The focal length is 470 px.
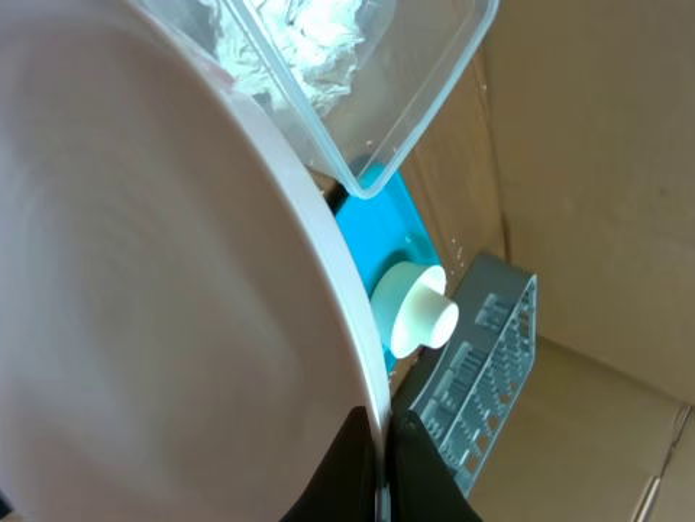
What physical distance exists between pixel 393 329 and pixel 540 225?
418 mm

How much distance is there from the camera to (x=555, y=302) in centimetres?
101.5

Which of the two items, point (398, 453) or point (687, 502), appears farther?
point (687, 502)

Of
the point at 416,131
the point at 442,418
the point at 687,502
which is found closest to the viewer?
the point at 416,131

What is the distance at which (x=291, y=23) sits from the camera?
29.3 cm

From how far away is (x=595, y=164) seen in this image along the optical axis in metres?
0.594

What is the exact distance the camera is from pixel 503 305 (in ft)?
2.488

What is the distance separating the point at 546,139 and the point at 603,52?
0.530 ft

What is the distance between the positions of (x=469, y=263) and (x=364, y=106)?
462 mm

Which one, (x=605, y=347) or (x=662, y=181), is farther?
(x=605, y=347)

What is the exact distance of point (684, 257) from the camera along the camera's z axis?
63.4 cm

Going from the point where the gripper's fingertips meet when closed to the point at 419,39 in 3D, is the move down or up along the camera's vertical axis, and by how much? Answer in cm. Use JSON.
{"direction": "up", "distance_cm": 20.8}

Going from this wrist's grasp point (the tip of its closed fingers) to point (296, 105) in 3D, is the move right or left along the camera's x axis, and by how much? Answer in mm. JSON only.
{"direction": "left", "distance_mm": 29}

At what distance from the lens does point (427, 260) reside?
62.5 centimetres

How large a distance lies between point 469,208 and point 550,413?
0.755m

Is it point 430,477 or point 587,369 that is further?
point 587,369

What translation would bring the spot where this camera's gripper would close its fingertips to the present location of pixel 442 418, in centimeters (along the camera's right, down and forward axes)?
(13.9, 20.5, 61.2)

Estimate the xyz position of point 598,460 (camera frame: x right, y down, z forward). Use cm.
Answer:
(61.8, 49.0, 110.2)

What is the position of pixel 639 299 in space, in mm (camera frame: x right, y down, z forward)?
(523, 69, 800)

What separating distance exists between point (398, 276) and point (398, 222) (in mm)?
62

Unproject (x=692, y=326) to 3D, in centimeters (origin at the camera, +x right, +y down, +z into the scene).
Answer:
(60.2, 11.5, 76.9)

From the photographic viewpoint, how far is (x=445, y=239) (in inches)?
26.58

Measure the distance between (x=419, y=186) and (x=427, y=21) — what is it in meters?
0.219

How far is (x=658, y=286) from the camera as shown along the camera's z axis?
2.406 feet

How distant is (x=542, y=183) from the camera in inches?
27.37

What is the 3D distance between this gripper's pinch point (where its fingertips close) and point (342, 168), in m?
0.176

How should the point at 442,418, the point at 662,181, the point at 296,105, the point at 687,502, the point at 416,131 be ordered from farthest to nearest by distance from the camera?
the point at 687,502, the point at 442,418, the point at 662,181, the point at 416,131, the point at 296,105
